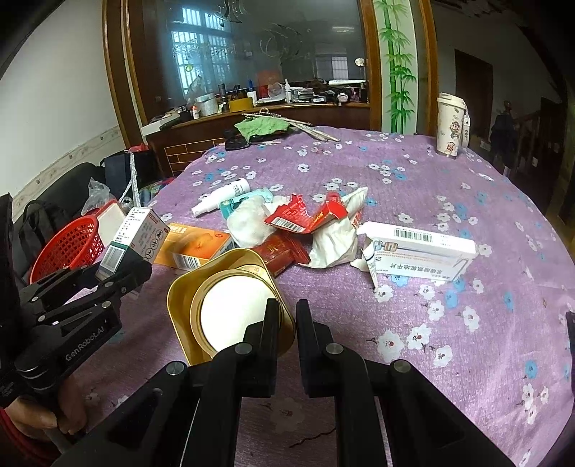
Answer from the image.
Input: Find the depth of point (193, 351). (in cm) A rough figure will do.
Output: Approximately 11 cm.
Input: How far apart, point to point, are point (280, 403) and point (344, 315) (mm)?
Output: Looks like 89 mm.
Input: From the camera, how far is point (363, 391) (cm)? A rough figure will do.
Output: Somewhere near 5 cm.
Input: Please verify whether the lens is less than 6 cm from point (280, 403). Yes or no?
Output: no
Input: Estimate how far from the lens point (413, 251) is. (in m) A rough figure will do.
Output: Roughly 0.17 m.
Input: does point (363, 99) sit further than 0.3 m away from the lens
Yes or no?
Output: yes
